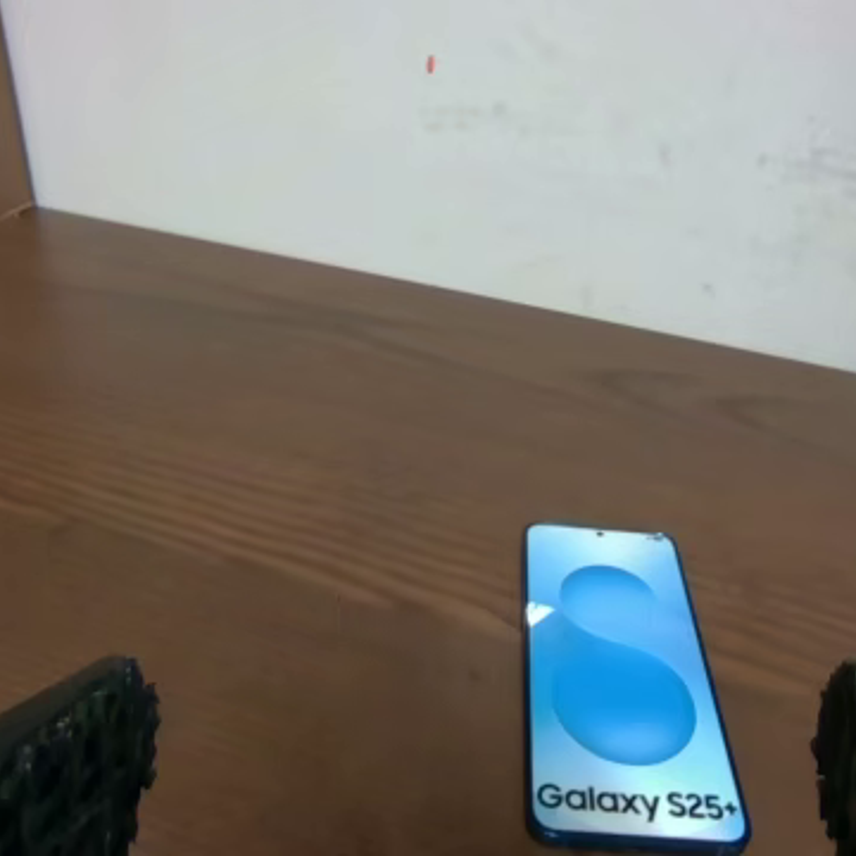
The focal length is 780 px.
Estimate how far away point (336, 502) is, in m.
0.384
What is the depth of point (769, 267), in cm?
56.9
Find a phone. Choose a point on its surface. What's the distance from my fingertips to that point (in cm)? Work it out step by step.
Where the fingertips would meet: at (485, 702), depth: about 9.5 cm
Phone: at (633, 785), depth: about 26.3 cm
Ahead = object depth - fingertip depth = 26.3 - 9.5 = 16.8 cm
Right of the fingertips: about 4.9 cm
Down from the fingertips: about 8.8 cm
Straight-line distance = sqrt(ahead^2 + right^2 + down^2) = sqrt(16.8^2 + 4.9^2 + 8.8^2) = 19.6 cm
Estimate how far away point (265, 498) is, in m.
0.379
